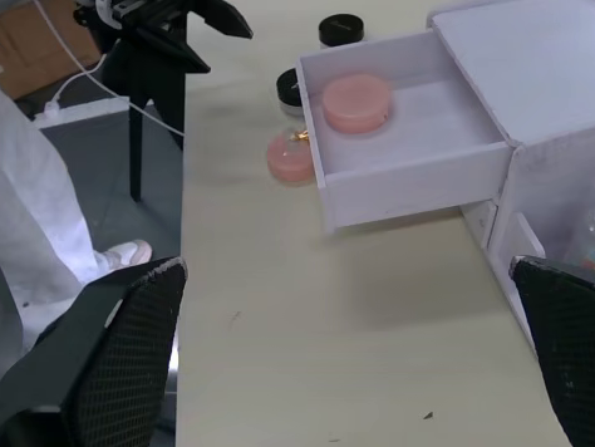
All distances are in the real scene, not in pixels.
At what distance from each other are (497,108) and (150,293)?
278 mm

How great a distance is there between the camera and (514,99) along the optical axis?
0.306 meters

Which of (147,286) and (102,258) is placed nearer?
(147,286)

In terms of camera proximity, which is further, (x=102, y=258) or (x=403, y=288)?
(x=102, y=258)

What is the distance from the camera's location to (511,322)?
339 mm

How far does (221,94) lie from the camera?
53.5cm

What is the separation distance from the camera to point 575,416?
0.264ft

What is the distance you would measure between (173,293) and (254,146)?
39.1cm

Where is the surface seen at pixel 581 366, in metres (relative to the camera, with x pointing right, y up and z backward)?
(0.046, -0.023, -0.078)

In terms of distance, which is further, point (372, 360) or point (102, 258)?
point (102, 258)

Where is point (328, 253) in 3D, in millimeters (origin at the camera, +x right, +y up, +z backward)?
(24, -23, -393)

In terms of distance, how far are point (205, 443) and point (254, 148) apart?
0.269 m

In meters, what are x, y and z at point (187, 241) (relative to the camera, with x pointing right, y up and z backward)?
(-0.091, -0.015, -0.412)

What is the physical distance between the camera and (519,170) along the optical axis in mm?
295

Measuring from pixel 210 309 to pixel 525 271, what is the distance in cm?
29.9

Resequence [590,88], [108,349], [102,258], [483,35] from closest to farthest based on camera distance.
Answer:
1. [108,349]
2. [590,88]
3. [483,35]
4. [102,258]

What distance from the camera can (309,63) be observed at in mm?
388

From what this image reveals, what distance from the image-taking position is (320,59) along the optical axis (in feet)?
1.270

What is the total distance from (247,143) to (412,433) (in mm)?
299

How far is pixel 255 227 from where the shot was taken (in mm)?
417

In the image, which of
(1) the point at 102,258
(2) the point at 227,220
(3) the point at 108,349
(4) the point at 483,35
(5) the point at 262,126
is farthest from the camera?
(1) the point at 102,258

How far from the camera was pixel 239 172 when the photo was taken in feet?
1.503

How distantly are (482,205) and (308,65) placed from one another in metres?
0.171
